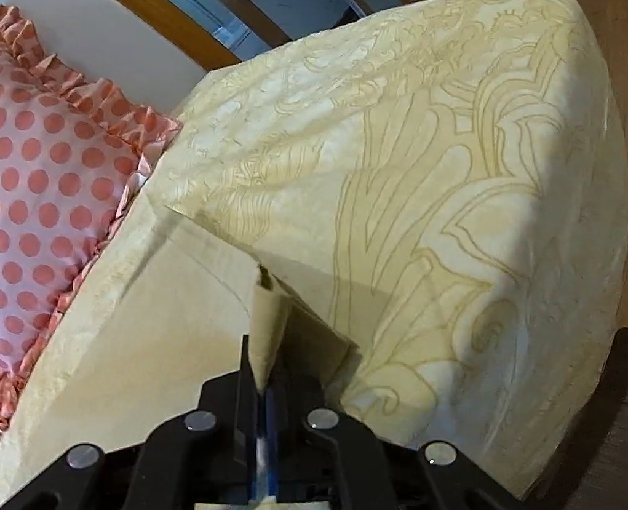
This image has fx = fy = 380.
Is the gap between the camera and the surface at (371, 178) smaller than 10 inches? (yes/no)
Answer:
yes
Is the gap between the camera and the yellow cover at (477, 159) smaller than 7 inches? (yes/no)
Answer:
yes
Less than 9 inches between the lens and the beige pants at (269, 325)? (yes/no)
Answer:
yes
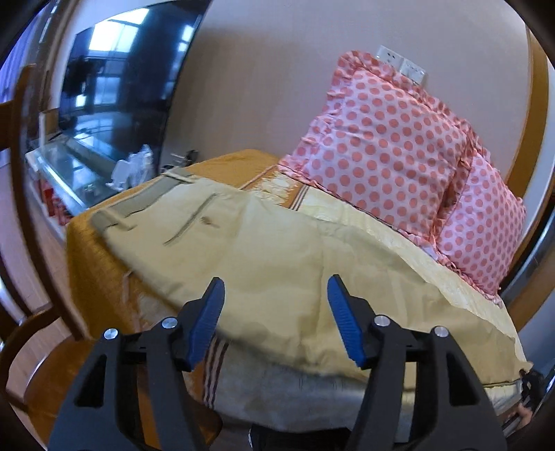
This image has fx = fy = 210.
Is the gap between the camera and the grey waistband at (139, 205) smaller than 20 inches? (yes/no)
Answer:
yes
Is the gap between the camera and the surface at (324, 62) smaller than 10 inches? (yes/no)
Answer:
no
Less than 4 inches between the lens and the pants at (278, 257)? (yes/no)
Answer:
no
